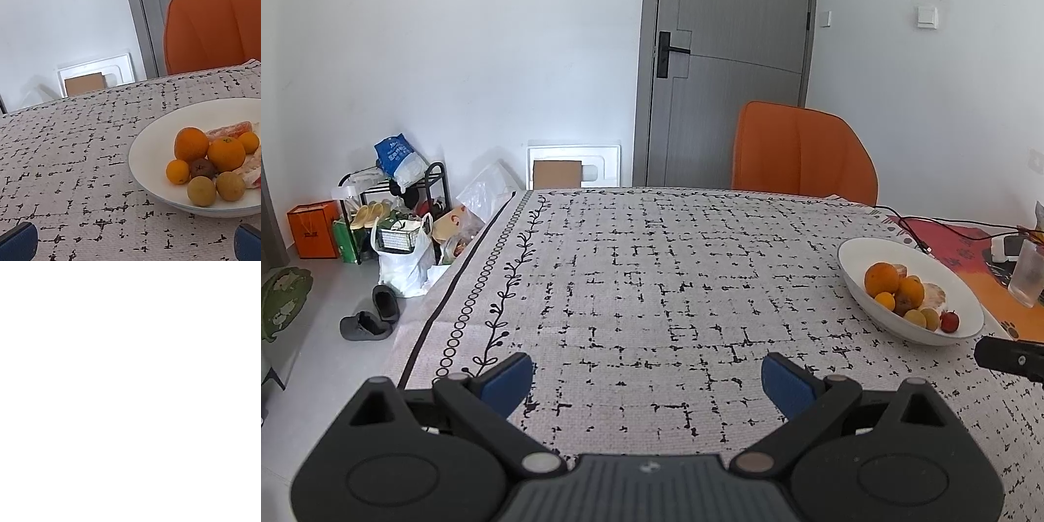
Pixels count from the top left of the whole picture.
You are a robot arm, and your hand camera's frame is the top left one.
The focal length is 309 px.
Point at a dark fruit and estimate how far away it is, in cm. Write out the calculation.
Location: (203, 168)
Edges: (189, 167), (216, 169)
Span in the image = sqrt((216 - 189)**2 + (169 - 167)**2) = 27 px
True span ~ 2.7 cm
Distance = focal length * true span / span in the image = 309 * 2.7 / 27 = 30.9 cm
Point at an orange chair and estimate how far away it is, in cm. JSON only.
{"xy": [243, 28], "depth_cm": 80.9}
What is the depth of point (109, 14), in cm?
167.3
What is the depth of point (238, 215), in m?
0.235
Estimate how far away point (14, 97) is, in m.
1.980
